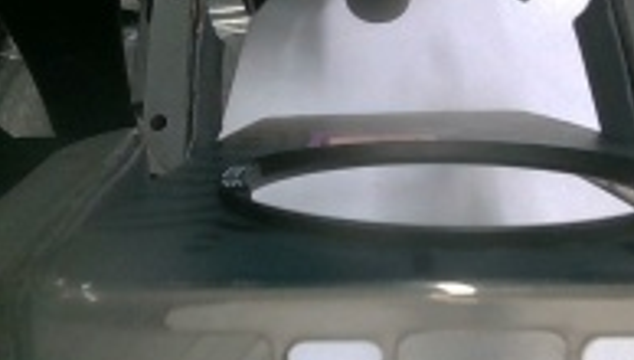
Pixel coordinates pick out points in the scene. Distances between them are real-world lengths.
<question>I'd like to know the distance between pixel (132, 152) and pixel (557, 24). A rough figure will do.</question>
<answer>about 24cm</answer>
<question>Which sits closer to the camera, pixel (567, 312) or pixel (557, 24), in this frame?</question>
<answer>pixel (567, 312)</answer>
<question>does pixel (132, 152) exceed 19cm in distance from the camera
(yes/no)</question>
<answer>no</answer>
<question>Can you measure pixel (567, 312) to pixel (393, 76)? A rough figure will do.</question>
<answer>about 24cm</answer>
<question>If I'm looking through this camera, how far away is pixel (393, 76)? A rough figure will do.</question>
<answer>about 29cm</answer>
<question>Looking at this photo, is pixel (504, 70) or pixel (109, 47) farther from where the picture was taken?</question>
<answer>pixel (109, 47)</answer>
